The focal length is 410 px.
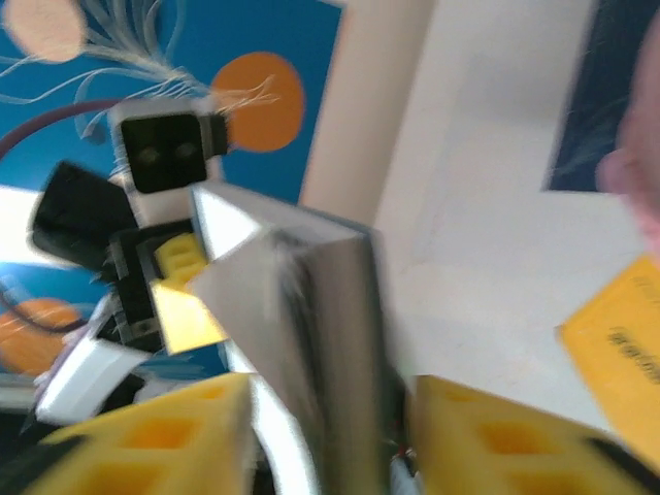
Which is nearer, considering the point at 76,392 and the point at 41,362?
the point at 76,392

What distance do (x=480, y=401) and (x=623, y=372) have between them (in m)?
0.25

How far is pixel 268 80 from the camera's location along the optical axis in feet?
2.25

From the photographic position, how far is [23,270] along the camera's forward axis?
69.1 centimetres

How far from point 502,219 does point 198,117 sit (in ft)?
1.05

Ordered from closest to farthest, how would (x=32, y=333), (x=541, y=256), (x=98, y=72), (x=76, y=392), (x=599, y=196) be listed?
(x=599, y=196) → (x=541, y=256) → (x=76, y=392) → (x=98, y=72) → (x=32, y=333)

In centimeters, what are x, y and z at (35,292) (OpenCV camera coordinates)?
(-51.5, 7.9, 70.6)

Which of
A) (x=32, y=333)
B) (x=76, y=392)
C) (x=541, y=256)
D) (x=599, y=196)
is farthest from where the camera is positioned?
(x=32, y=333)

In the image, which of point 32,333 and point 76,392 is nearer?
point 76,392

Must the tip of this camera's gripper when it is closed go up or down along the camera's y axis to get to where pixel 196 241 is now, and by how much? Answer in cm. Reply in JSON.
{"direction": "up", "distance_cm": 3.6}

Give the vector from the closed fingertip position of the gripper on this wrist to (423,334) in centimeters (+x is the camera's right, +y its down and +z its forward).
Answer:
(12.0, 7.7, 42.1)

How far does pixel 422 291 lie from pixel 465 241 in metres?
0.10

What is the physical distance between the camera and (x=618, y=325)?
0.876ft

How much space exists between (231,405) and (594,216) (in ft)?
1.07

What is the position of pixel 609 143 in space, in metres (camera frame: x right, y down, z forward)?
(0.206, -0.076, 0.294)

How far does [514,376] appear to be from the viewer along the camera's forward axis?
1.181ft

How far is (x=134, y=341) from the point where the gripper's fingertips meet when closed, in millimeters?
181

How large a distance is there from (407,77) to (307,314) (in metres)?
0.76

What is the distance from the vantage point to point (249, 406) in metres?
0.08

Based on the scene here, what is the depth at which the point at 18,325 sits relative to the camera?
714 millimetres

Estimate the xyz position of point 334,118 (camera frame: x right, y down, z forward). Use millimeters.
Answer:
(12, -233, 728)

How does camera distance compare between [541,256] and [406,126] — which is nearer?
[541,256]

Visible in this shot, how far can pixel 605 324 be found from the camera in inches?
10.89

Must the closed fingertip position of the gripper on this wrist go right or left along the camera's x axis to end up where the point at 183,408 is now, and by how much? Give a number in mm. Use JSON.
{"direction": "left", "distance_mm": 28}

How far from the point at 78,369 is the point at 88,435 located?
0.39 metres

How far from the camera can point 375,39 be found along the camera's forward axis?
70.5 cm

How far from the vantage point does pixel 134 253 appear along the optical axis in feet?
0.70
